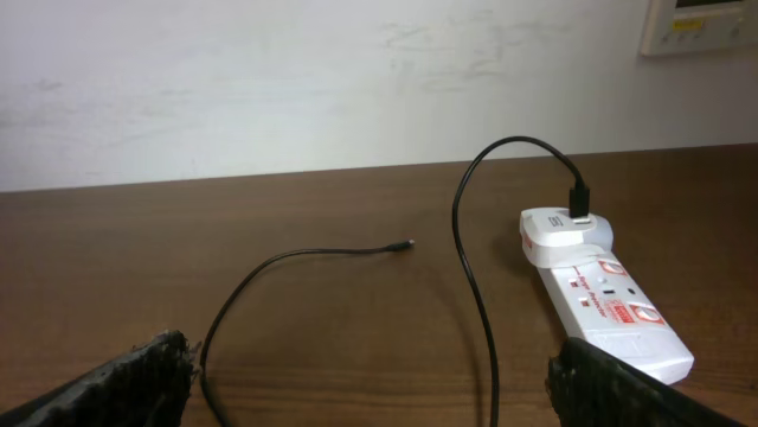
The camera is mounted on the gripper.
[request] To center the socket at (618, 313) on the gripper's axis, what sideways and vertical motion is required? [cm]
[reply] 18.1 cm right; 11.6 cm down
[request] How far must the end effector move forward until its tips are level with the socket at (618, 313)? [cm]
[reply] 15.8 cm
